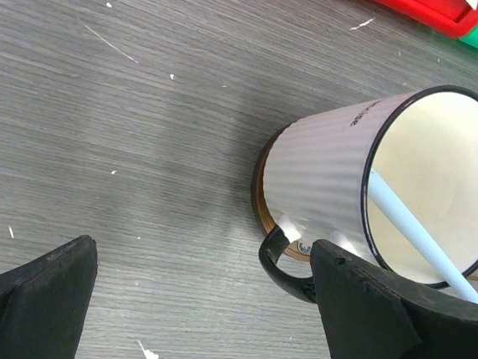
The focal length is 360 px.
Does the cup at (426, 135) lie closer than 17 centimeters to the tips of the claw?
Yes
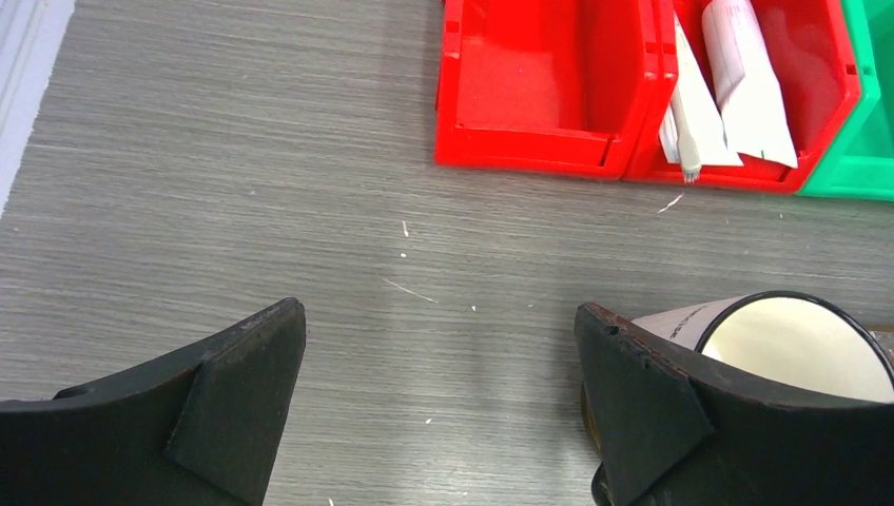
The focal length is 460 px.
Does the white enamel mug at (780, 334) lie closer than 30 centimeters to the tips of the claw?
Yes
